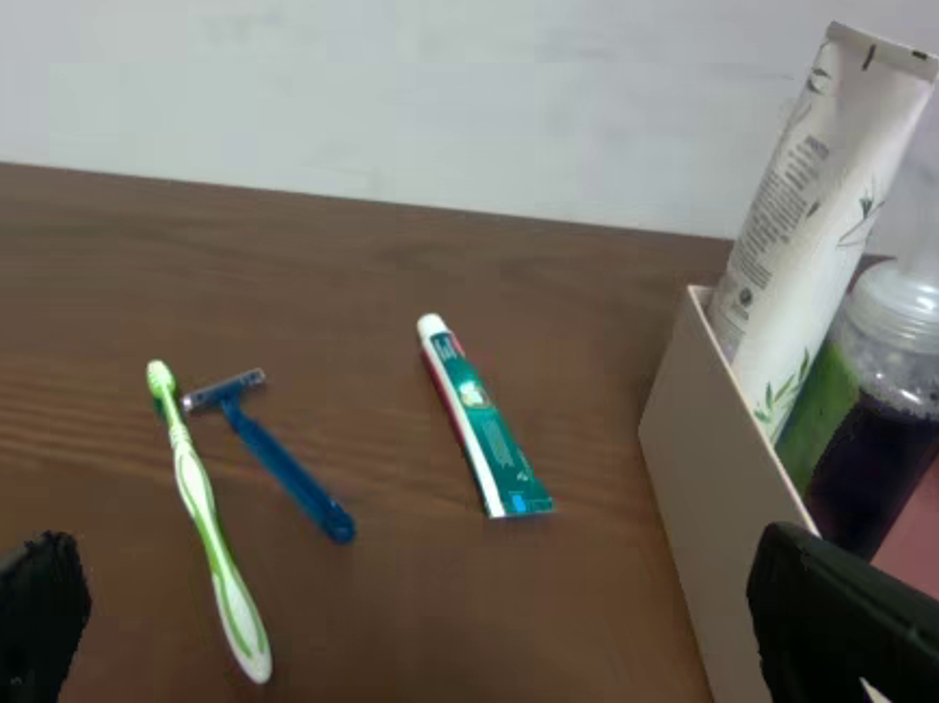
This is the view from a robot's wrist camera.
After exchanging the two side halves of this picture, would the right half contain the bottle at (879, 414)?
No

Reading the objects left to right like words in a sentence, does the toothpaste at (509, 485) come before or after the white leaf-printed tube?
Before

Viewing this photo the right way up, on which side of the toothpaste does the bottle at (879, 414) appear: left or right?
Right

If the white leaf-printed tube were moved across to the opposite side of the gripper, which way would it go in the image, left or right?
Left

